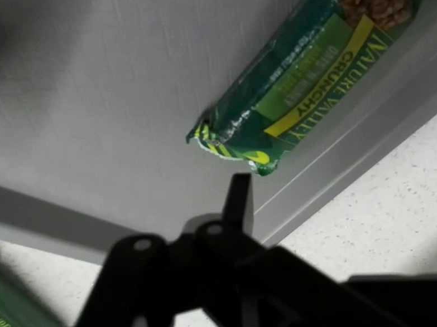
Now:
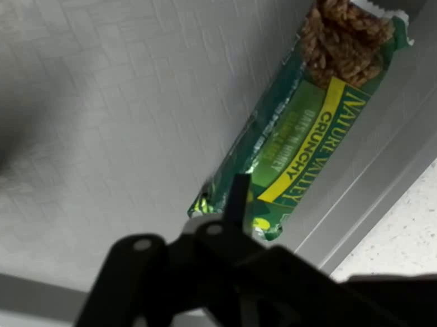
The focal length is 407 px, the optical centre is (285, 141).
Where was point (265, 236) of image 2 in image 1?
[259, 170]
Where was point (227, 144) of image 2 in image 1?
[235, 72]
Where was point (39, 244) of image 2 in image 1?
[20, 152]
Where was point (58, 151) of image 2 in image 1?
[55, 52]
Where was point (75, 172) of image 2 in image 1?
[69, 79]
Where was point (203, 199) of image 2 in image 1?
[205, 126]
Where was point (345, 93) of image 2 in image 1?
[371, 35]
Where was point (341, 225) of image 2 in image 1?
[331, 170]
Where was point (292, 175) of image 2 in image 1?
[302, 112]
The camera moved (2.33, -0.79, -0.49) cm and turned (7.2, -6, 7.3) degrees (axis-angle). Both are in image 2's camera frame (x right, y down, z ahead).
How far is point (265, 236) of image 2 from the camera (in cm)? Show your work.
Same point in image 1: (259, 170)
Lens distortion: small
Corrected for the turn = (259, 170) rotated by (-7.2, 6, -7.3) degrees = (309, 222)
Disparity in x = 309 - 265 = 44 px
Pixels from centre = 309 - 285 = 24 px
Depth = (focal length × move right - pixels from centre × move ahead) / disparity = (407 × 2.33 - 24 × (-0.49)) / 44 = (948.31 - (-11.76)) / 44 = 960.07 / 44 = 21.8 cm
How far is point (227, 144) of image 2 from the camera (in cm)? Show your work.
Same point in image 1: (235, 72)
Lens distortion: small
Corrected for the turn = (235, 72) rotated by (-7.2, 6, -7.3) degrees = (273, 128)
Disparity in x = 273 - 227 = 46 px
Pixels from centre = 273 - 285 = -12 px
Depth = (focal length × move right - pixels from centre × move ahead) / disparity = (407 × 2.33 - (-12) × (-0.49)) / 46 = (948.31 - 5.88) / 46 = 942.43 / 46 = 20.5 cm
